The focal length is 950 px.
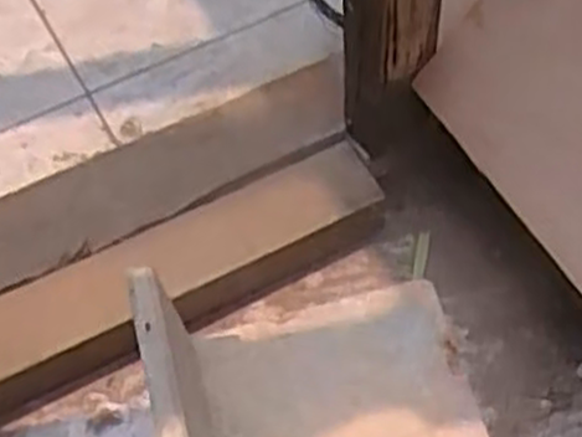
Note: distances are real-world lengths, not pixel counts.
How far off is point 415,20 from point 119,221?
291 millimetres

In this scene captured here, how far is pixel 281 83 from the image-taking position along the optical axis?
858 mm

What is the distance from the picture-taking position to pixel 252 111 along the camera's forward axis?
2.773ft

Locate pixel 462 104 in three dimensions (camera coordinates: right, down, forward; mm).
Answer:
(127, -84, 698)

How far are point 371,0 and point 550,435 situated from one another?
0.35 m

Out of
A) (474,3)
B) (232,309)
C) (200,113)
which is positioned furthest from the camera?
(200,113)

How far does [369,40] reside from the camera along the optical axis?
71.6 cm

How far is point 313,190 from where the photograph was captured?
31.07 inches

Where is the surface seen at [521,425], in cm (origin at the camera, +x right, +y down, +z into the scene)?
(17.9, 16.1, 72.1)

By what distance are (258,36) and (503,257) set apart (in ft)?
1.07

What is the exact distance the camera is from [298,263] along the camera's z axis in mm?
794

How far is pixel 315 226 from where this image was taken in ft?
2.55

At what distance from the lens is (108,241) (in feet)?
2.55

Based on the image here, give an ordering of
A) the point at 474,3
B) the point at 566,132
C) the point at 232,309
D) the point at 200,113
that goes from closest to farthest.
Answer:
the point at 566,132
the point at 474,3
the point at 232,309
the point at 200,113

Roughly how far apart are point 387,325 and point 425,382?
0.05 metres

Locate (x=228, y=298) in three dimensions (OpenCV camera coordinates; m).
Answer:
(-0.050, 0.066, 0.781)

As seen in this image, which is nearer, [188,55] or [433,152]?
[433,152]

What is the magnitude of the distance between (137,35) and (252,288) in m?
0.33

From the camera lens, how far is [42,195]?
0.81 metres

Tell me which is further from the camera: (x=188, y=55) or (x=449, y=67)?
(x=188, y=55)

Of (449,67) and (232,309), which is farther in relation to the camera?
(232,309)

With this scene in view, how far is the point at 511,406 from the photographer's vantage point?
73.6 cm

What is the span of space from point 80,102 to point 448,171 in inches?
14.07
